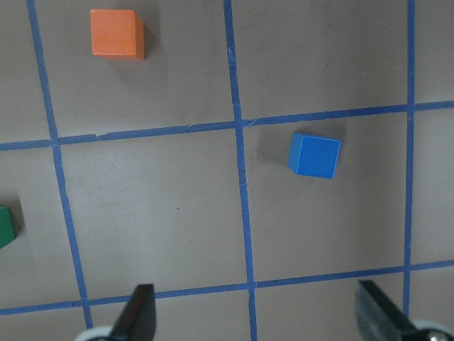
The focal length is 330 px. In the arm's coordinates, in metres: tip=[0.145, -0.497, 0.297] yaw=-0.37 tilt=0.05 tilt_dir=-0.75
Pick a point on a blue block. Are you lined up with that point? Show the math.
Blue block: at (314, 154)
Where the gripper would land: (228, 184)
Gap right in the image ≈ 0.106 m
Gap up in the image ≈ 0.043 m
Image right, in the arm's axes = (cos(yaw), sin(yaw)) = (cos(-0.37), sin(-0.37)) = (0.932, -0.362)
Image up, in the arm's axes = (-sin(yaw), cos(yaw)) = (0.362, 0.932)
Move = gap right × image right + gap up × image up = 0.106 × (0.932, -0.362) + 0.043 × (0.362, 0.932) = (0.114, 0.002) m
Goal = tip + move = (0.145, -0.497) + (0.114, 0.002) = (0.259, -0.495) m
Distance to move = √(0.114² + 0.002²) = 0.114 m
Lined up (within 0.02 m)? 0.114 ≥ 0.02, so no
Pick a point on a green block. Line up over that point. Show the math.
Green block: at (7, 232)
Where the gripper would land: (228, 184)
Gap right in the image ≈ -0.302 m
Gap up in the image ≈ -0.055 m
Image right, in the arm's axes = (cos(yaw), sin(yaw)) = (cos(-0.37), sin(-0.37)) = (0.932, -0.362)
Image up, in the arm's axes = (-sin(yaw), cos(yaw)) = (0.362, 0.932)
Move = gap right × image right + gap up × image up = -0.302 × (0.932, -0.362) + (-0.055) × (0.362, 0.932) = (-0.301, 0.058) m
Goal = tip + move = (0.145, -0.497) + (-0.301, 0.058) = (-0.156, -0.439) m
Distance to move = √((-0.301)² + 0.058²) = 0.307 m
Lined up before the move (within 0.02 m)? 0.307 ≥ 0.02, so no
